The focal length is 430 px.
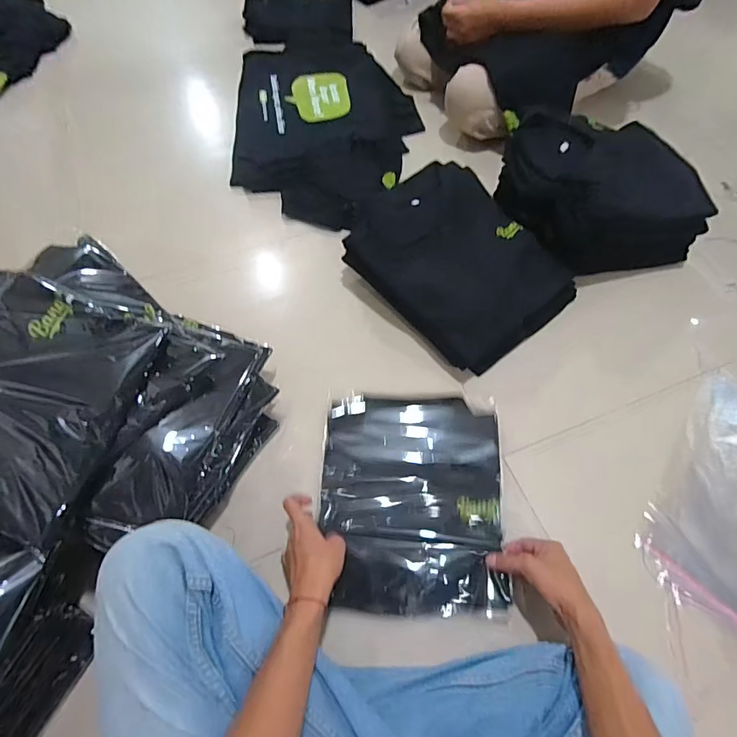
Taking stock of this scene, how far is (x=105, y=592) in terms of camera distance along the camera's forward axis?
1.398ft

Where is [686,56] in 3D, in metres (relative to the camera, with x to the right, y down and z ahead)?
(0.993, -0.972, 1.361)

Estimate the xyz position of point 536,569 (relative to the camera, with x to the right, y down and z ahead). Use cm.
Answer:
(21.1, 25.2, 53.2)

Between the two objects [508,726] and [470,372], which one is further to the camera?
[470,372]

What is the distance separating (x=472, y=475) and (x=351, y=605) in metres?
0.26

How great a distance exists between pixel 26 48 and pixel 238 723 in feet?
5.98

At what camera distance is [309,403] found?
0.72 m

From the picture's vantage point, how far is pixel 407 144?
1.11 m

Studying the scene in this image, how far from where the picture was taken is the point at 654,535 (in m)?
0.62

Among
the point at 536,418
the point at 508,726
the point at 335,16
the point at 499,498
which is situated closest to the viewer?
the point at 508,726

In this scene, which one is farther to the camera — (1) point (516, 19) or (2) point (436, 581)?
(1) point (516, 19)

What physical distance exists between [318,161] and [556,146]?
539 mm

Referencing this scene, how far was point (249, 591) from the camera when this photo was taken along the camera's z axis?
0.47 m

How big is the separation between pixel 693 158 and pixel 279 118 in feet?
3.40

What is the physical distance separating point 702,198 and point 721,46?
3.517 feet

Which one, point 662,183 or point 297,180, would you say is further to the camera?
point 297,180

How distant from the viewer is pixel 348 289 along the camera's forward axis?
0.86 metres

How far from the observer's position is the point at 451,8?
988 mm

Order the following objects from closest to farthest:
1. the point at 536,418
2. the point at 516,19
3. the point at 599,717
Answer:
the point at 599,717, the point at 536,418, the point at 516,19

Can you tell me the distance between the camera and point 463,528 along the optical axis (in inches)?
23.95

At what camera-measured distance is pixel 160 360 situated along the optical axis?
1.817 feet

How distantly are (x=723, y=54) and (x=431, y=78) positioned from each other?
99.2cm

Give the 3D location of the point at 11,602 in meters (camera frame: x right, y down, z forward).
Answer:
(-0.402, 0.264, 0.489)
